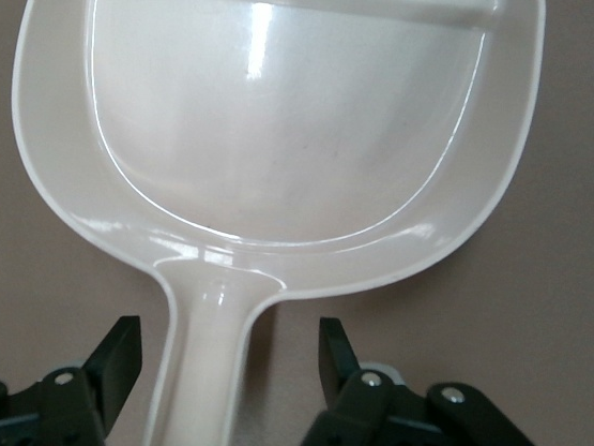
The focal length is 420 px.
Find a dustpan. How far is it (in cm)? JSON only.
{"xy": [264, 130], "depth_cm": 19.9}
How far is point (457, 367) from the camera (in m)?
0.203
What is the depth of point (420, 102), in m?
0.194
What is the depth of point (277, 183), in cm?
19.6
